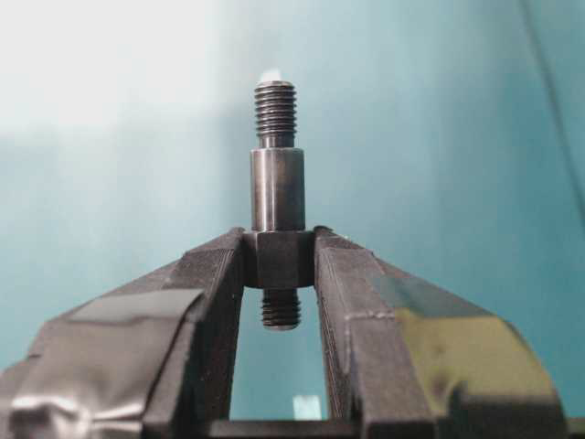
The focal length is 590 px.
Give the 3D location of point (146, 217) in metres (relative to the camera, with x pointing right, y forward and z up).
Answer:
(-0.078, 0.328, 0.006)

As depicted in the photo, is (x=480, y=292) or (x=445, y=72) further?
(x=445, y=72)

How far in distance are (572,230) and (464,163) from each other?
6.6 centimetres

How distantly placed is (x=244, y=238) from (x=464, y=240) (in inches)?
7.28

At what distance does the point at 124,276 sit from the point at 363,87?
175 mm

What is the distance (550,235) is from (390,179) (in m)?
0.088

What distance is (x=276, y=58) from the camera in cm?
36.4

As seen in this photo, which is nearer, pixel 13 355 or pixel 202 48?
pixel 13 355

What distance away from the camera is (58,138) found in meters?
0.352

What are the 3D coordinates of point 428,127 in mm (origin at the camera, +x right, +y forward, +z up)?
(79, 339, 57)

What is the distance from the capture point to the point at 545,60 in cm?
35.1

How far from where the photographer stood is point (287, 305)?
0.160 m

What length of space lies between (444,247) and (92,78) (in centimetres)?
23.5

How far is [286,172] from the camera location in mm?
160

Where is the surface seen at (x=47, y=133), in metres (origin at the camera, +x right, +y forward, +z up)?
(-0.144, 0.355, 0.057)

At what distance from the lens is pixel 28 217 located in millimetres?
333

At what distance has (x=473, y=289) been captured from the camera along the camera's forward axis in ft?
0.987

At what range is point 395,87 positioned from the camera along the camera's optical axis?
0.351 metres

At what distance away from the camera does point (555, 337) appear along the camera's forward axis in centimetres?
28.8

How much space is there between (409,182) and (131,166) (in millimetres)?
157

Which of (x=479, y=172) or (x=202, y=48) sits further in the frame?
(x=202, y=48)
